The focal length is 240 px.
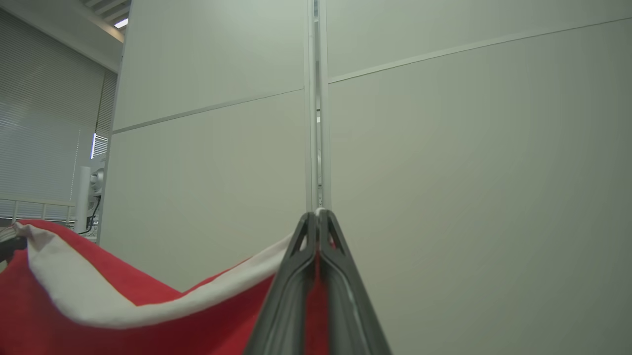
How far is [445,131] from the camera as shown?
638 mm

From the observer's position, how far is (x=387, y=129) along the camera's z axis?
0.691 metres

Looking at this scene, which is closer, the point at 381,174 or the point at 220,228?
the point at 381,174

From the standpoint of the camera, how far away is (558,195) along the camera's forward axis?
532 mm

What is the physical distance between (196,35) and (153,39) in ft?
0.951

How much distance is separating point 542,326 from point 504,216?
0.247 metres

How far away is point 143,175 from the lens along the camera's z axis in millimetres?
988

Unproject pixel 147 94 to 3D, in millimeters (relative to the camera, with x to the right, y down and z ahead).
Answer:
(-740, -450, 1056)

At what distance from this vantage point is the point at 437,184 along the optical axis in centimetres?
62.5

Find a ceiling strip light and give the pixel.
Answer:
(121, 22)

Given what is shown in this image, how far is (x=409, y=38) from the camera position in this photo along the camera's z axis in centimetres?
70.9

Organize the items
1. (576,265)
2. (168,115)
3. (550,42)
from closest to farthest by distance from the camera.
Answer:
(576,265) < (550,42) < (168,115)

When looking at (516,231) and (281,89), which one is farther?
(281,89)

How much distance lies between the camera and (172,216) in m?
0.898

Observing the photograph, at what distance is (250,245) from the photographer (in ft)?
2.532

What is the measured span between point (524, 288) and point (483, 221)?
0.167 metres

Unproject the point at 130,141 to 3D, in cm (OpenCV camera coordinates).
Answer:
(-81.6, -24.5, 105.4)

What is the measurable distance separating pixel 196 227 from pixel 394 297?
26.77 inches
